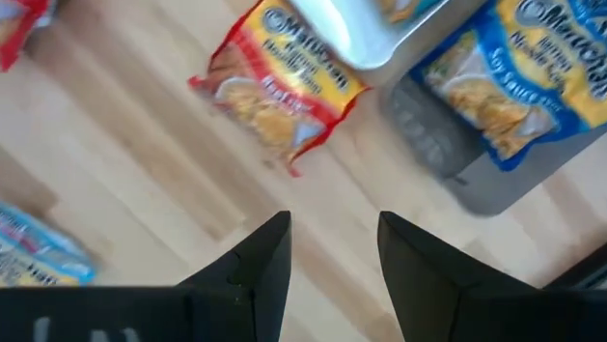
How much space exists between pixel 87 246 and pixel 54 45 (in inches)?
8.17

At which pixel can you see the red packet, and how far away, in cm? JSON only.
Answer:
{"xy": [275, 88], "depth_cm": 27.8}

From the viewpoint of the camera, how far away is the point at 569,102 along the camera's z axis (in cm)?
24.1

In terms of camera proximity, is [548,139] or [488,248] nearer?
[548,139]

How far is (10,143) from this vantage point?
1.032ft

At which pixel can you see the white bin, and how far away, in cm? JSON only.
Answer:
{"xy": [371, 26], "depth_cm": 29.0}

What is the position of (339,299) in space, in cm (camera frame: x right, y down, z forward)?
(4.2, 15.1, 36.3)

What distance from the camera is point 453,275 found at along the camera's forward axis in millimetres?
62

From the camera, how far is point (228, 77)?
0.908 ft

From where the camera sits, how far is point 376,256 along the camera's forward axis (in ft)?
1.149

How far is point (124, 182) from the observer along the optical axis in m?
0.327

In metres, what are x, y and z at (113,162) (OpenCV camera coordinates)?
(-0.196, -0.008, 0.322)

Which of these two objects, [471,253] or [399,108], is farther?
[471,253]

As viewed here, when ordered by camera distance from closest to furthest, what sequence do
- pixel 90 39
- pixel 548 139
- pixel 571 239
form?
pixel 548 139
pixel 90 39
pixel 571 239

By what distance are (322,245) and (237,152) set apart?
138 mm

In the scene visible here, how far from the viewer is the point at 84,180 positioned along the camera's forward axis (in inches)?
12.80

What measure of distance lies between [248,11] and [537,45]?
235mm

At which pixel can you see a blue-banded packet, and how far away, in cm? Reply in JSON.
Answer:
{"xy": [506, 93], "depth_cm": 25.4}

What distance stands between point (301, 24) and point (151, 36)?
5.71 inches

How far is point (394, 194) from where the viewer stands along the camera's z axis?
0.334 m

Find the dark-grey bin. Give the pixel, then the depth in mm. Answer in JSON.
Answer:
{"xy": [438, 152], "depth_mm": 319}
